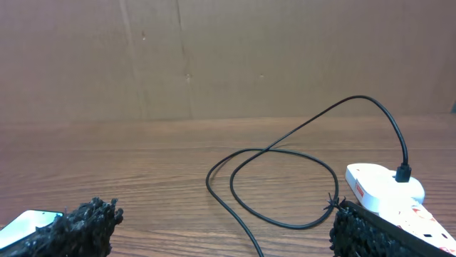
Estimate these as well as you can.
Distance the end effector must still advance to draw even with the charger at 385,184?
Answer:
0.157 meters.
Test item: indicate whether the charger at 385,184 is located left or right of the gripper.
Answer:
Right.
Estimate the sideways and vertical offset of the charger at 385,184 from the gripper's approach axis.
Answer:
Right: 0.196 meters / down: 0.109 meters.
